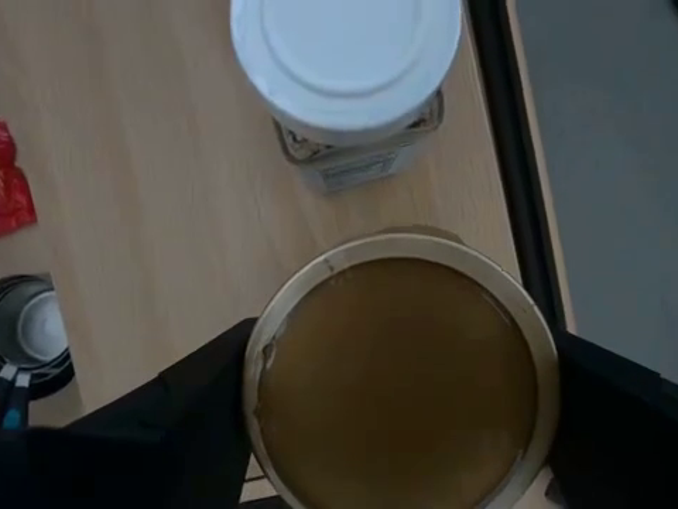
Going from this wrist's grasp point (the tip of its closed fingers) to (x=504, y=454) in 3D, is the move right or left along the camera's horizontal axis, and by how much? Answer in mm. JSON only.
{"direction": "right", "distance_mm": 17}

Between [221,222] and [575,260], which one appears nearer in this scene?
[221,222]

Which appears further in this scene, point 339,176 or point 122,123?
point 122,123

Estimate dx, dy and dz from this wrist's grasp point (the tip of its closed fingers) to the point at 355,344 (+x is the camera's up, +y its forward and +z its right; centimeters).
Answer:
(0.3, -2.6, -1.0)

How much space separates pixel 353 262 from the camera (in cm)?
8.3

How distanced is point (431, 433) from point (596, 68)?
4.131ft

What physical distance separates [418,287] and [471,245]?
12.0 cm

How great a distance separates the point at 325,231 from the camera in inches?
7.68

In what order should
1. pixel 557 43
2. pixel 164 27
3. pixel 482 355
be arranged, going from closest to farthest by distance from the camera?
pixel 482 355 < pixel 164 27 < pixel 557 43

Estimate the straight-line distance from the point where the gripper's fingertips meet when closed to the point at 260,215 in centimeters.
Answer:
10.4

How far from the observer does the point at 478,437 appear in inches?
3.23

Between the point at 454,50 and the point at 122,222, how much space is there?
0.16 meters

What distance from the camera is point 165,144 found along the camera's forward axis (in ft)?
0.64

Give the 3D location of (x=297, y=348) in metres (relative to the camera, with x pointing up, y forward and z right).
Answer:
(-0.017, 0.084, -0.008)

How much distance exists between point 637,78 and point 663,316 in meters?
0.58

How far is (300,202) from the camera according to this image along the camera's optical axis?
0.20 meters

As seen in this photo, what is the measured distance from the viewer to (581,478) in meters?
0.08

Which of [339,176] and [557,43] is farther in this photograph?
[557,43]

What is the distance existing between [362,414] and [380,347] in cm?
1.3

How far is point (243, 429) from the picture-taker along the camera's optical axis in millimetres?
86

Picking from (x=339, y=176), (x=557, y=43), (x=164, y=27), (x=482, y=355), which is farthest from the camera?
(x=557, y=43)

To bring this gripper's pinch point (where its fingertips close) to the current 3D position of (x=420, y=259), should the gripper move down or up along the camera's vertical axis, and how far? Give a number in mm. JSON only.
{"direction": "up", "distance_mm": 18}

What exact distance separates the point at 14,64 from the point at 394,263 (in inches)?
8.02

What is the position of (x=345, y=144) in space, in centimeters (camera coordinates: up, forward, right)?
(2.3, 9.7, 0.1)

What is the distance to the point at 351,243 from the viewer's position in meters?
0.08

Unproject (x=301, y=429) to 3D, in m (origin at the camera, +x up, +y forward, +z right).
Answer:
(-0.032, 0.083, -0.007)

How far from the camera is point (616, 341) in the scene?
3.621 ft
